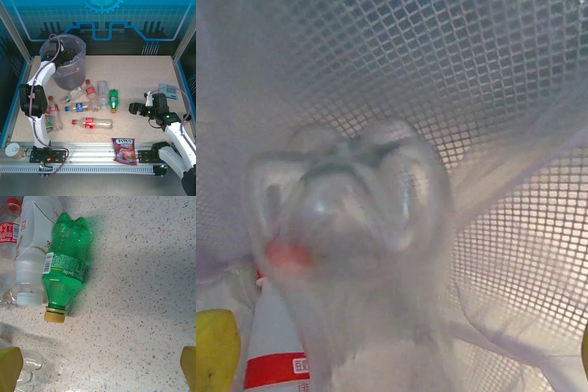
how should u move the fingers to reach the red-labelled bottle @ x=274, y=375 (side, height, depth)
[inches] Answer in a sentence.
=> The fingertips need to go 2.7 inches to the left, 4.2 inches down and 2.8 inches forward.
